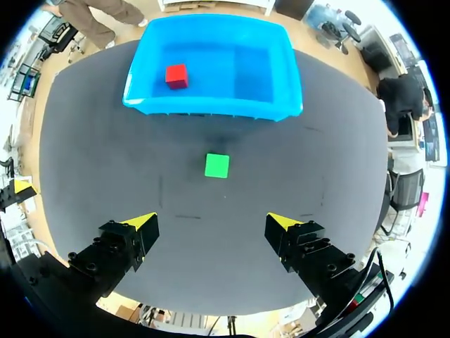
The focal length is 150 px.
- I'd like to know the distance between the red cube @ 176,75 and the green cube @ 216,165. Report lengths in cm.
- About 14.5 centimetres.
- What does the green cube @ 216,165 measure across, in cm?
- About 3.1 centimetres.
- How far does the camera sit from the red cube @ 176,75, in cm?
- About 18.4 centimetres.
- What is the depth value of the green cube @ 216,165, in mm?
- About 197 millimetres.
